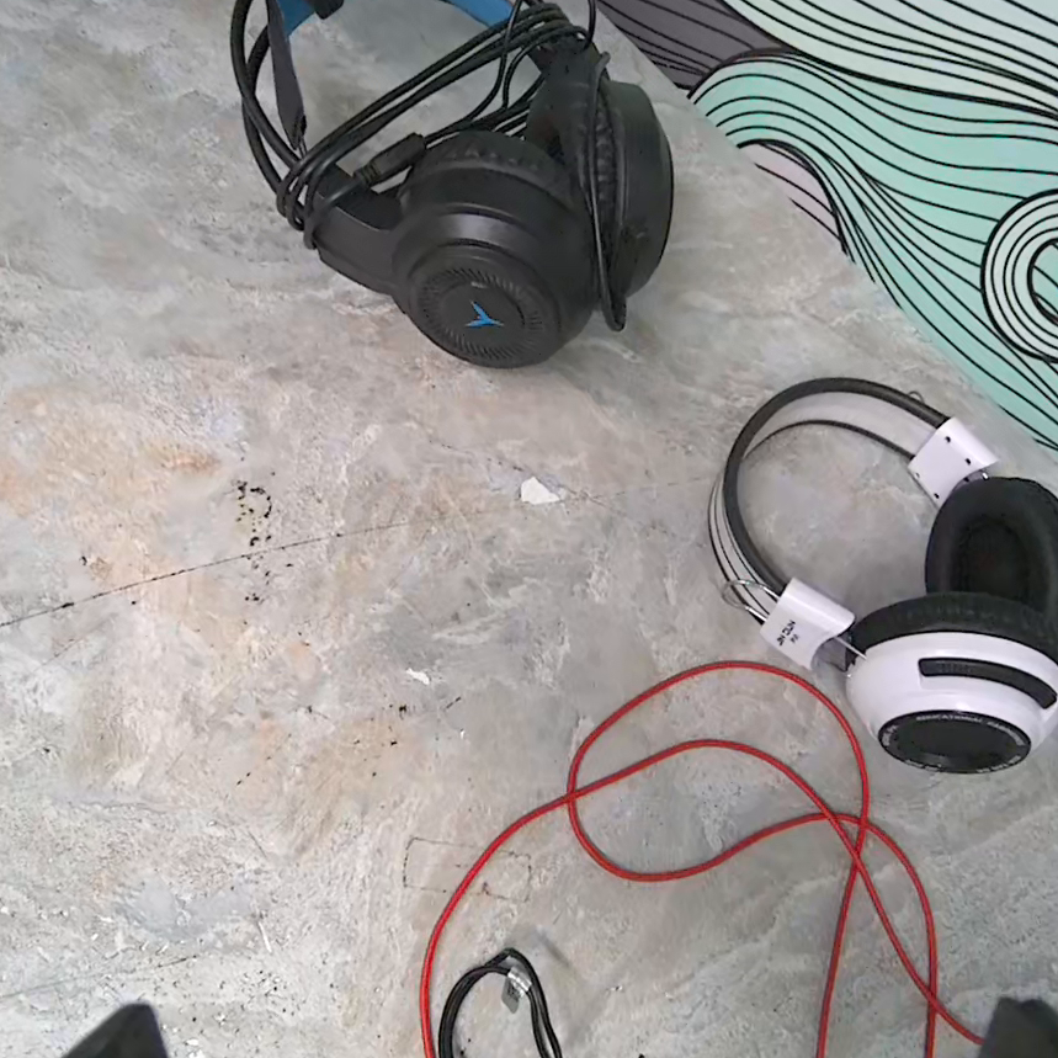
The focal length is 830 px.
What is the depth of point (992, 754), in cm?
39.4
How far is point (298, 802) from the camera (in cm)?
34.8
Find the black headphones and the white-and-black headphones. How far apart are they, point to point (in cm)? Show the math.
Black headphones: pixel (506, 218), depth ≈ 37.5 cm
White-and-black headphones: pixel (957, 659), depth ≈ 37.4 cm
Offset in the image plane ≈ 27.4 cm
Depth offset = 37.5 - 37.4 = 0.1 cm
Distance = √(offset in the image plane² + depth offset²) = √(27.4² + 0.1²) = 27.4 cm
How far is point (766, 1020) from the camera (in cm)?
37.5
